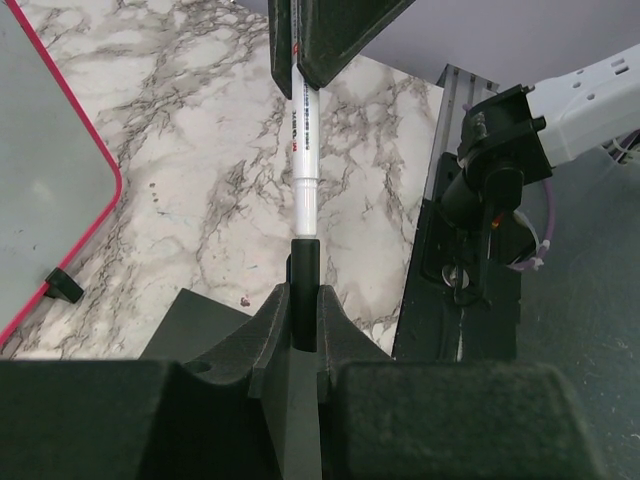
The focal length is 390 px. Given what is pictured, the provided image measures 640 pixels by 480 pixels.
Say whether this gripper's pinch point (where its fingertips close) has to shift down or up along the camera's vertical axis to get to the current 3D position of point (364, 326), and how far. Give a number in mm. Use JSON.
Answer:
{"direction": "down", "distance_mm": 56}

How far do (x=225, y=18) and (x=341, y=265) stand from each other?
1.408 ft

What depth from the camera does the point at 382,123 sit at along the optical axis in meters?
0.527

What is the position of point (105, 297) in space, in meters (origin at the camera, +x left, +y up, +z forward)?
(0.179, -0.043, 0.320)

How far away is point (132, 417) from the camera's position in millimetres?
32

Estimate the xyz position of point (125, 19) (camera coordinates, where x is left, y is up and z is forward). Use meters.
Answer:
(0.264, 0.301, 0.518)

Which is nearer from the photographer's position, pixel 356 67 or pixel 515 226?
pixel 515 226

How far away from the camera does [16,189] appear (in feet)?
0.855

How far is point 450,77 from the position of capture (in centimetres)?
62.8

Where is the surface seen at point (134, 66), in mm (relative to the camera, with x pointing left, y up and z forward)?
(230, 218, 474)

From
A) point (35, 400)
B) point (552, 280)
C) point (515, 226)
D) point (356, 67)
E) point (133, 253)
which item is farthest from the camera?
point (356, 67)

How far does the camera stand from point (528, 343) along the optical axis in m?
0.391

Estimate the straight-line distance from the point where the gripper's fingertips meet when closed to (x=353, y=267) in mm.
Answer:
247

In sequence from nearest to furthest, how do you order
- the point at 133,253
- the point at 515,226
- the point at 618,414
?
1. the point at 133,253
2. the point at 618,414
3. the point at 515,226

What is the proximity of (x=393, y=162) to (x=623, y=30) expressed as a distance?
1.237 feet

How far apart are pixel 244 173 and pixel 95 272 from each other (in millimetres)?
176

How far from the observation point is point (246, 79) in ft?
1.672

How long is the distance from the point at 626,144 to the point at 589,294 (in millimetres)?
300

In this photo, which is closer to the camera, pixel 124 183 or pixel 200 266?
pixel 200 266

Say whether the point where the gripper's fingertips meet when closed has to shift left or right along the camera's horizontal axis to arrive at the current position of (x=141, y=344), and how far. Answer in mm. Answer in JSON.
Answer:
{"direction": "left", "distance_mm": 137}

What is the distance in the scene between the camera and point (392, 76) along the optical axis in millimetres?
593

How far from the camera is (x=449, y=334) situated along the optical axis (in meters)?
0.378

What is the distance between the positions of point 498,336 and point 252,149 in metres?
0.329

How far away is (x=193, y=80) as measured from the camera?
0.485m

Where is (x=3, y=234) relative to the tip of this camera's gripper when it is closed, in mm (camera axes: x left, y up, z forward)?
(206, 26, 108)

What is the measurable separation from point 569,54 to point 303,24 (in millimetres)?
609

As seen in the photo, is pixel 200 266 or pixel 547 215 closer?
pixel 200 266
